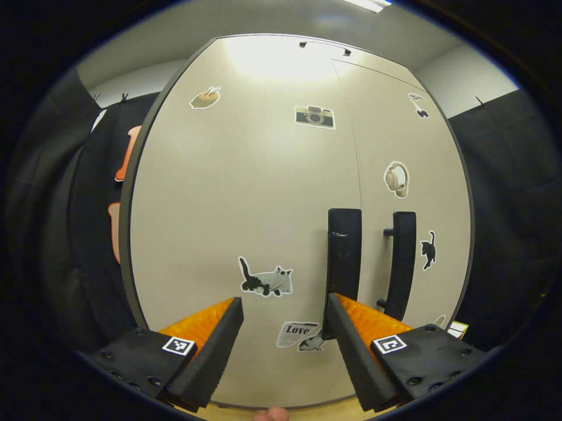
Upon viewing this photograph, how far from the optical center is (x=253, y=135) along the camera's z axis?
0.186m

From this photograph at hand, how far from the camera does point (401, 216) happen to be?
0.153 meters

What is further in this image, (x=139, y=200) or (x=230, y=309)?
(x=139, y=200)

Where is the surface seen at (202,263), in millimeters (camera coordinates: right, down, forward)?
(-77, 59, 165)

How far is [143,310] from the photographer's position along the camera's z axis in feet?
0.481

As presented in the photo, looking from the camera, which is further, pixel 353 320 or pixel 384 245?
pixel 384 245

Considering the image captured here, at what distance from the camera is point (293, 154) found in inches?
7.36

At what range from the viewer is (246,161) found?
181 mm

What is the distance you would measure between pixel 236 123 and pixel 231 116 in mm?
14

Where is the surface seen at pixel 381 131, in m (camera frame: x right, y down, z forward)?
(0.134, -0.121, 0.204)

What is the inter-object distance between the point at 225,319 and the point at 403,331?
114 millimetres

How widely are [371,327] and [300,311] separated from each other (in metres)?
0.102

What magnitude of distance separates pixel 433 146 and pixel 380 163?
14.4 cm

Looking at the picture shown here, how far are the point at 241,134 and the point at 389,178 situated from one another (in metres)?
0.180

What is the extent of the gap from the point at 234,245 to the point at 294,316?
10.6 cm

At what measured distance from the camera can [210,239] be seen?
0.169m

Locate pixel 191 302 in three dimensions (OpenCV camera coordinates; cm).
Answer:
(-9.4, 10.8, 15.8)

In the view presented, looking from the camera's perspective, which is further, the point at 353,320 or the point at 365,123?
the point at 365,123

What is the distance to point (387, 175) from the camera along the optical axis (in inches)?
7.70

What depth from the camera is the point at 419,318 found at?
181 millimetres

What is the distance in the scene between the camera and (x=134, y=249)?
15.6 cm
